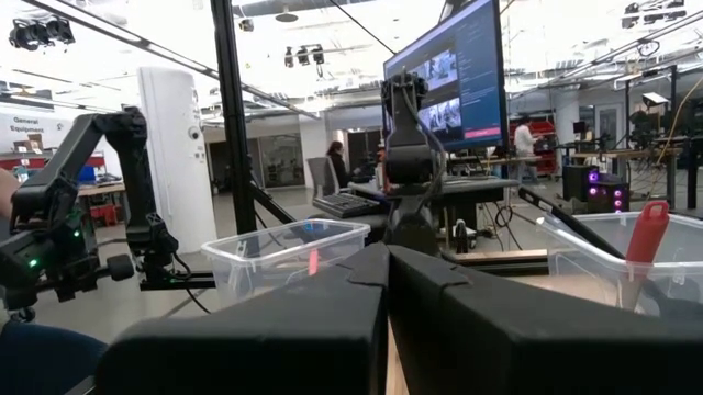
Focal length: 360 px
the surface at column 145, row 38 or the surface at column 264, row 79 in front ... The surface at column 145, row 38
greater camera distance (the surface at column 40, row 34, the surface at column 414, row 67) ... The surface at column 40, row 34
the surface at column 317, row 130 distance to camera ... 538 cm
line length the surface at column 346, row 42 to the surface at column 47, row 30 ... 358 cm
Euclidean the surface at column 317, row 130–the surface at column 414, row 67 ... 414 cm
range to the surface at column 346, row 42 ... 499 cm
